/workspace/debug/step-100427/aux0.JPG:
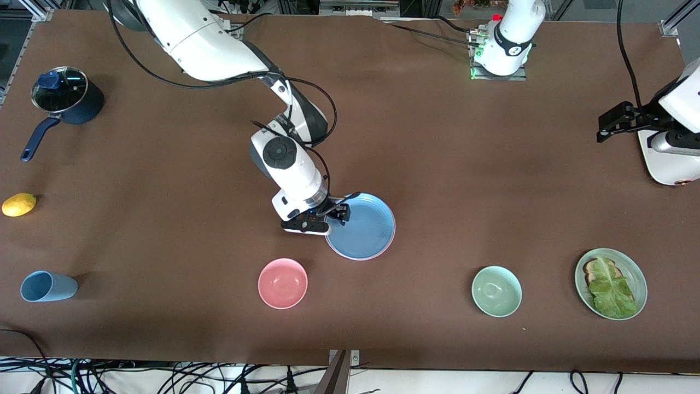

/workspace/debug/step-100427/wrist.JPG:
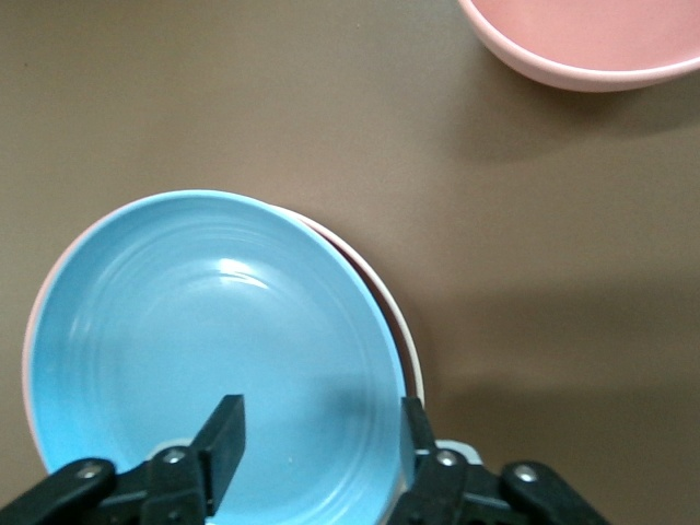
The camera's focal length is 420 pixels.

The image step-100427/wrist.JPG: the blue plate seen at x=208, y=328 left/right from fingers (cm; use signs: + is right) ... -7
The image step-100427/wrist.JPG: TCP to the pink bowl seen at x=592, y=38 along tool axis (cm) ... 4
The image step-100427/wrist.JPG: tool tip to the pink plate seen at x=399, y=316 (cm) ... 6
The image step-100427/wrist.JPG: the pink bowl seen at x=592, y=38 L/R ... right
